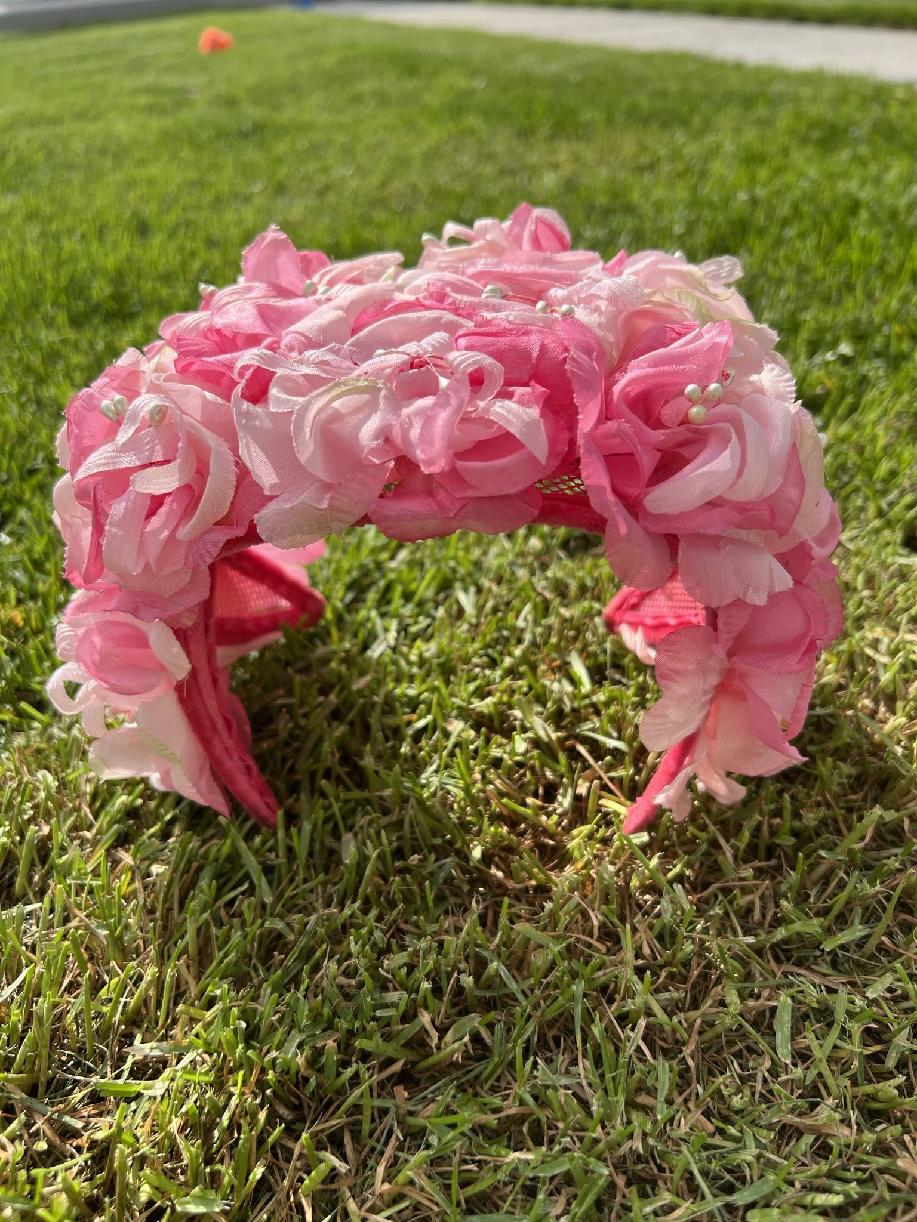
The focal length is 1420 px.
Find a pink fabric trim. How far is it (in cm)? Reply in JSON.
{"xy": [220, 721], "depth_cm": 37.4}
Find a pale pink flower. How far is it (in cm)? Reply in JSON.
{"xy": [150, 484], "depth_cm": 32.4}
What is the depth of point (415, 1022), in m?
0.34
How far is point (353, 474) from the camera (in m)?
0.31
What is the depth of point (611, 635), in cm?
44.7
